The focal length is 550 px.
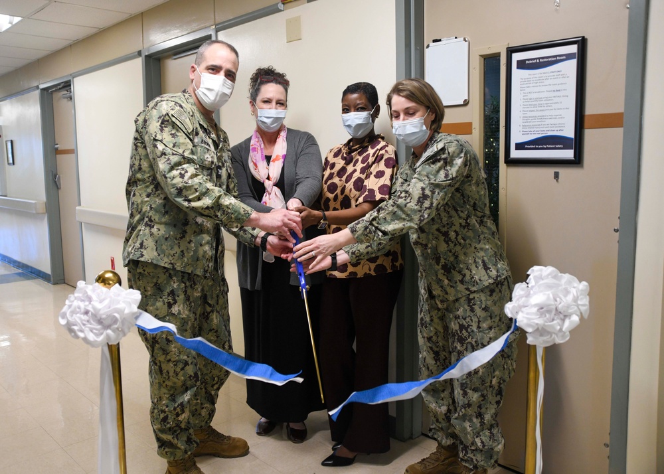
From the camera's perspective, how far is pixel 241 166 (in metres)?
2.59

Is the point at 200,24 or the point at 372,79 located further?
the point at 200,24

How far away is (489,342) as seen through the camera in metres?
2.05

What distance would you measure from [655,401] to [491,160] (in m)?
1.10

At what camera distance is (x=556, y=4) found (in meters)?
2.02

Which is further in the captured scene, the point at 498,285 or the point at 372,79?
the point at 372,79

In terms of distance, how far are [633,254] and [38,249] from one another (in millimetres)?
6822

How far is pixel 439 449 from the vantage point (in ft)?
7.79

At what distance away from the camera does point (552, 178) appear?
2.12m

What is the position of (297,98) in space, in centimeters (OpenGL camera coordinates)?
(-19, 77, -304)

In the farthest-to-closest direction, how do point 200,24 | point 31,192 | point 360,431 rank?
point 31,192
point 200,24
point 360,431

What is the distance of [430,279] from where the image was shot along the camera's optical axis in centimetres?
216

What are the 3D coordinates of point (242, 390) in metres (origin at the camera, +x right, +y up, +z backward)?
(-0.56, -0.95, -3.39)

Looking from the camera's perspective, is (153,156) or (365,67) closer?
(153,156)

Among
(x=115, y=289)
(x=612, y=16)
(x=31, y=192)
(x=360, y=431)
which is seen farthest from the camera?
(x=31, y=192)

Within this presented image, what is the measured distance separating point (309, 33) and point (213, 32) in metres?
0.98

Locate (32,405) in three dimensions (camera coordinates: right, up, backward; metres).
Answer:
(-1.74, -0.98, -3.16)

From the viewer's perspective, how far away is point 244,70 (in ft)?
11.1

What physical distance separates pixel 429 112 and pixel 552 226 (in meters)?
0.66

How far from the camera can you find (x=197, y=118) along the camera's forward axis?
2201 millimetres

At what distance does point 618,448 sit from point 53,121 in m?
6.47

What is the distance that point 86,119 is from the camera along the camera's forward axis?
535 cm

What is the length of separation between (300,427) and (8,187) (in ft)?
22.2
